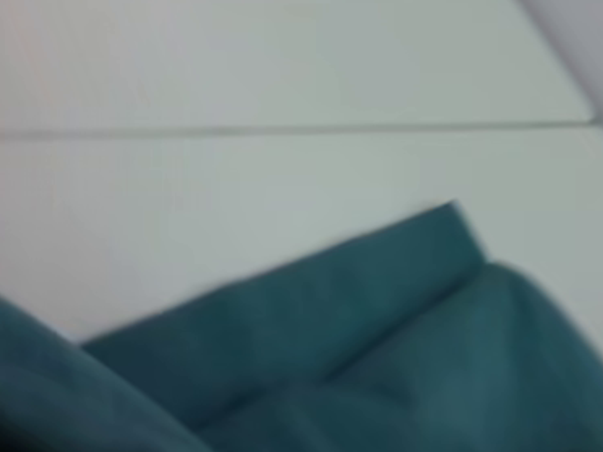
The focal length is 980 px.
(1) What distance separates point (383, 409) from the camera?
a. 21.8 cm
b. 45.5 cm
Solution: b.
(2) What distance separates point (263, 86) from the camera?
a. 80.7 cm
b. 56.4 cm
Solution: b.
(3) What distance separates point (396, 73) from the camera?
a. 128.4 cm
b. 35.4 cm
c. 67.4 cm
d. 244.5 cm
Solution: c.
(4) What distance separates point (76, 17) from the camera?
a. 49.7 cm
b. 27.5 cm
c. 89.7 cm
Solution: a.
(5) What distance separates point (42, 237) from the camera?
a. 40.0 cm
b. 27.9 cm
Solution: a.
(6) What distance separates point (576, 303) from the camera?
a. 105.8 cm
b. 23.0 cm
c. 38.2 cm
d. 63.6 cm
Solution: d.
